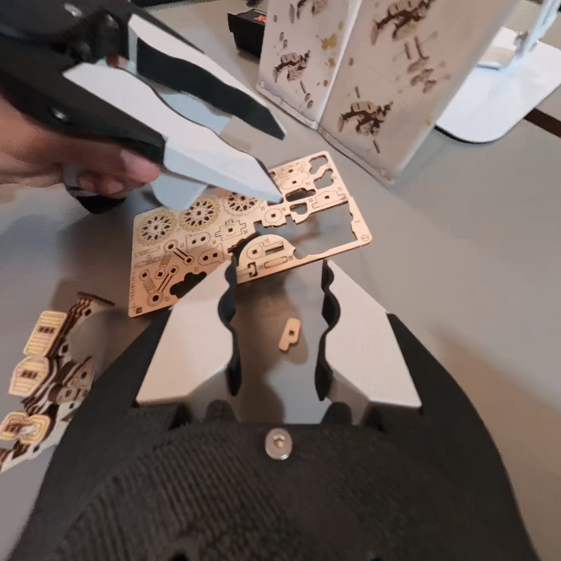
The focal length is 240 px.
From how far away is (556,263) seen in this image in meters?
0.164

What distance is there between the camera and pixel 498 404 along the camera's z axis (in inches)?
5.37

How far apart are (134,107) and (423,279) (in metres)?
0.190

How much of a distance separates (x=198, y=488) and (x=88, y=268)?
0.198 m

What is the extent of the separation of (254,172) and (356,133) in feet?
0.386

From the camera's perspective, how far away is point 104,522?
4.0cm

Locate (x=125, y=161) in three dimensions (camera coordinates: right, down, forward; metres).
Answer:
(-0.081, -0.062, 0.123)

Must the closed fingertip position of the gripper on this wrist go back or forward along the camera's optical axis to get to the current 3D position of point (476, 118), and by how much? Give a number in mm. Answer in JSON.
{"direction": "forward", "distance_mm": 58}

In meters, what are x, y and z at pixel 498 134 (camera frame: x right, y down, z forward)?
(0.188, -0.126, 0.204)

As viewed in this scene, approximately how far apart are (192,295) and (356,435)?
7.8 cm

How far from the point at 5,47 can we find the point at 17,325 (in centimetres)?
16.9

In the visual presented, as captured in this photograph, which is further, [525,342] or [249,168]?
[525,342]

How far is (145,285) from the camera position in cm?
17.2

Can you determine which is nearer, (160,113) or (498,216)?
(160,113)

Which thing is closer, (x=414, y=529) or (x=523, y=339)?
(x=414, y=529)

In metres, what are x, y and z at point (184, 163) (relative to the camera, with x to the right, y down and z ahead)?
(-0.045, -0.056, 0.112)

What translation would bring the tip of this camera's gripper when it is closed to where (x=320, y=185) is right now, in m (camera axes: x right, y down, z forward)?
(0.034, -0.064, 0.044)

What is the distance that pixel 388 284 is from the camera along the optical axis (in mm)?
165

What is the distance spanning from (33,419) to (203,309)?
116mm

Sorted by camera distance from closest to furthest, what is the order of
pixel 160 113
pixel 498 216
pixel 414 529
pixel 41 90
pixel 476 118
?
pixel 414 529
pixel 41 90
pixel 160 113
pixel 498 216
pixel 476 118

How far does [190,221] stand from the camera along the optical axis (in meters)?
0.190

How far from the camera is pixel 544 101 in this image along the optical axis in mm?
219

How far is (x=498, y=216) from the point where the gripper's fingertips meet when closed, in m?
0.172

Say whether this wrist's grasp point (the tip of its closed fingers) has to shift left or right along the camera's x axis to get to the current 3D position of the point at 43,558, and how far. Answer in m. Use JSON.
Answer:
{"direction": "left", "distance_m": 0.039}

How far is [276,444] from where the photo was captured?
0.052 m

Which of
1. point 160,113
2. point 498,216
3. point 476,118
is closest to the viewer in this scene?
point 160,113

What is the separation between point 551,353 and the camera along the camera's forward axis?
14.4cm
